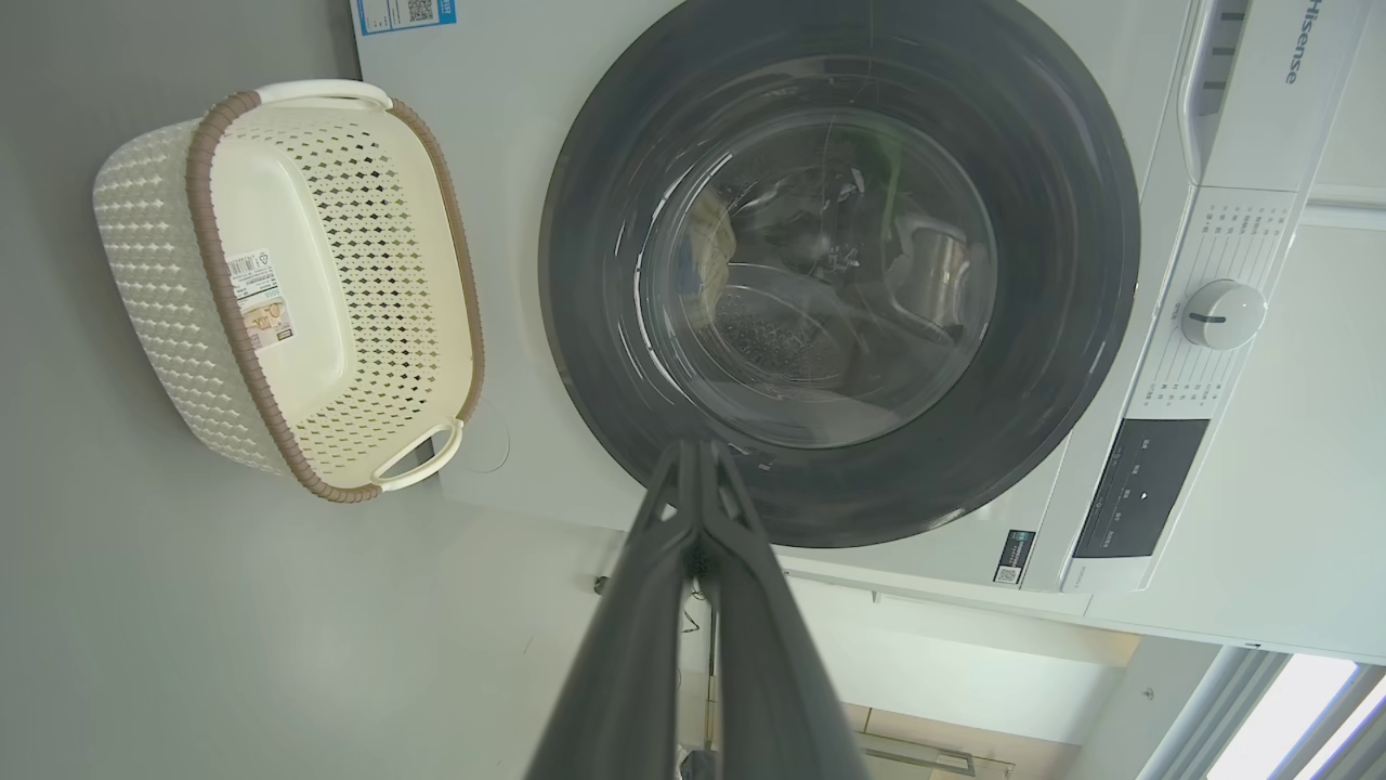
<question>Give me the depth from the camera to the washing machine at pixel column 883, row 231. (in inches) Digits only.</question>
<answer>18.0</answer>
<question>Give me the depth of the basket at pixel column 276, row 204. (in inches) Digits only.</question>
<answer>17.2</answer>
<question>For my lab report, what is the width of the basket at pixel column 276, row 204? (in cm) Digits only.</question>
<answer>23.2</answer>
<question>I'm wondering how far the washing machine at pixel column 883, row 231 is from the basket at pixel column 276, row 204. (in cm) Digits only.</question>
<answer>52.0</answer>
